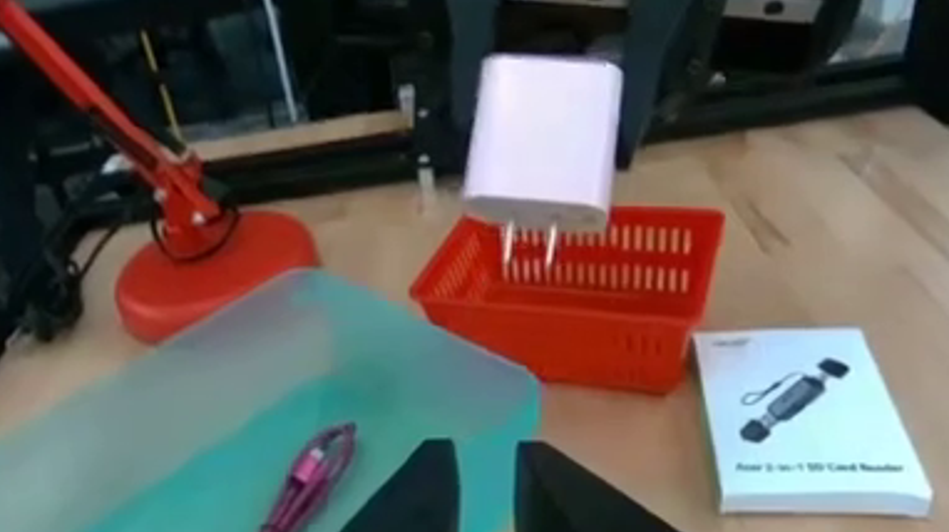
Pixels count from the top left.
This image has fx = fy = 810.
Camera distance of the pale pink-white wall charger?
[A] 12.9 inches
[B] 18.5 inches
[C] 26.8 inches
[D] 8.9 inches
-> D
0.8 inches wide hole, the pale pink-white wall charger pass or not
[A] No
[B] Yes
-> A
